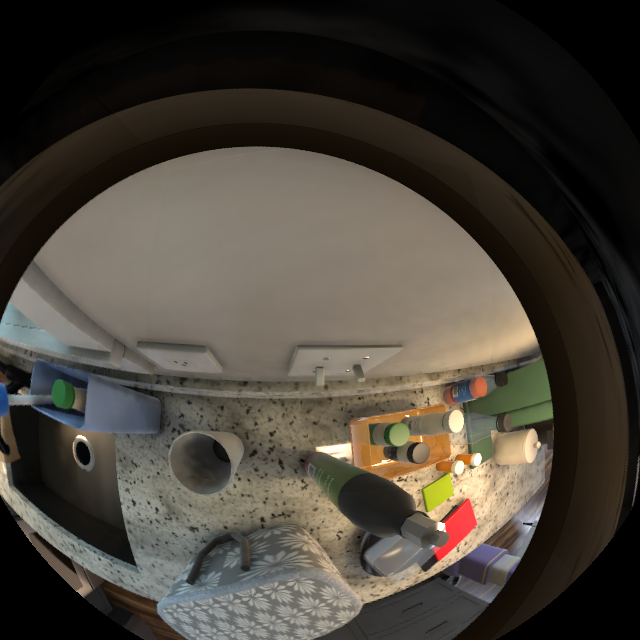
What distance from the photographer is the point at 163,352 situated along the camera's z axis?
0.178 m

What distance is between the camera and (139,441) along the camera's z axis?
0.313 m

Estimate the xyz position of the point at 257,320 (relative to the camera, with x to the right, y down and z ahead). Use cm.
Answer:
(-4.5, 0.0, 15.3)

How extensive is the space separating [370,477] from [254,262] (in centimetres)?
22.1

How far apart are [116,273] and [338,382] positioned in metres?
0.362

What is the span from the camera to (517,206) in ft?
0.085

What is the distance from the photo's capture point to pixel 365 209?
76mm

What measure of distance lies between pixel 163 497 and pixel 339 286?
1.787ft

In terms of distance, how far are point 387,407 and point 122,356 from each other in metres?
0.522

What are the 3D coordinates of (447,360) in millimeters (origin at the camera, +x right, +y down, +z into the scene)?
(227, 72, 343)

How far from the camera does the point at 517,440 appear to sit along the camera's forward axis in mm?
396

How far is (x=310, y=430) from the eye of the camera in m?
0.424

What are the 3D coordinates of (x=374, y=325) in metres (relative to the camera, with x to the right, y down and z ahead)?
(0.044, 0.004, 0.176)

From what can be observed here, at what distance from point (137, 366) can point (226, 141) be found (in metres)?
0.314

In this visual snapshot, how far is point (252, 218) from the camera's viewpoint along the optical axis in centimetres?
7.6

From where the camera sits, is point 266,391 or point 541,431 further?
point 541,431

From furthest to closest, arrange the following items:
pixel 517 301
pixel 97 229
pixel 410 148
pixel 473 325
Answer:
pixel 473 325 → pixel 517 301 → pixel 97 229 → pixel 410 148

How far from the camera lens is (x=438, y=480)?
0.402 m

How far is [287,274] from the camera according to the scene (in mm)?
110

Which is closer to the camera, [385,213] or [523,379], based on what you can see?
[385,213]

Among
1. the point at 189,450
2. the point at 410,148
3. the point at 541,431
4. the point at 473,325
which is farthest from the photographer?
the point at 541,431

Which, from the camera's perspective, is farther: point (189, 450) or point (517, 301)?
point (189, 450)

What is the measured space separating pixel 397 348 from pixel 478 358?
30.6 centimetres
